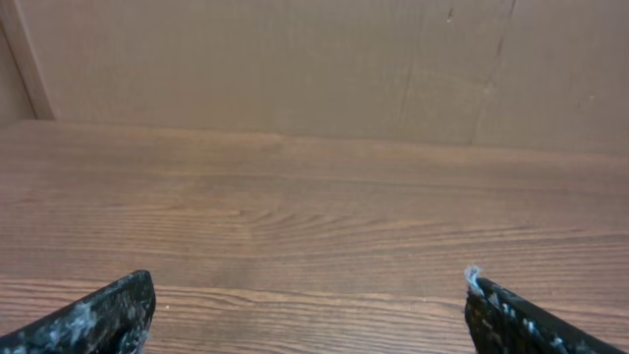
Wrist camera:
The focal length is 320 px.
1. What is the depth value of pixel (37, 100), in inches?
23.5 inches.
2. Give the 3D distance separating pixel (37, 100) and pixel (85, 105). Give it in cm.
9.0 centimetres.
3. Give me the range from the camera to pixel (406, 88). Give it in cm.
57.8 centimetres.
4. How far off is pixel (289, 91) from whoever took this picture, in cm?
58.4 centimetres.
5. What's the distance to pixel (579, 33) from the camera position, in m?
0.532 metres.
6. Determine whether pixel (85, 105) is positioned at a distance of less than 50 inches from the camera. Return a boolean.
True
